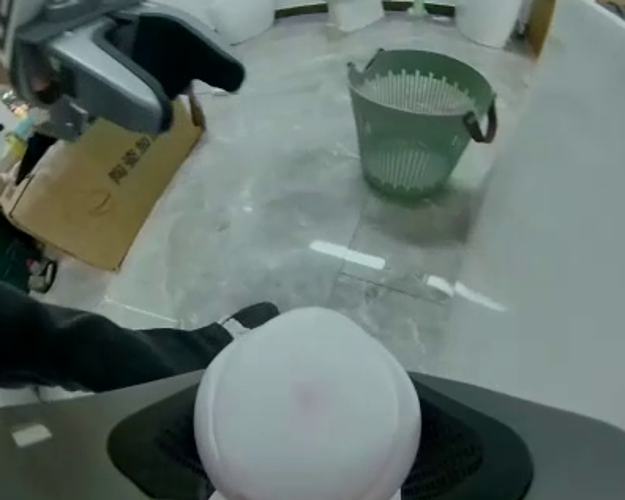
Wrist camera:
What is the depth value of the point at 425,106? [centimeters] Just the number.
58.3

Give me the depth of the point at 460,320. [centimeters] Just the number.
47.8

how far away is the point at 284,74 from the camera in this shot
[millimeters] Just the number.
1212

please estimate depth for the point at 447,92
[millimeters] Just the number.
521

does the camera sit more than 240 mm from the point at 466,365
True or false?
True

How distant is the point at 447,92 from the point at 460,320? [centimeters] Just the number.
57.7

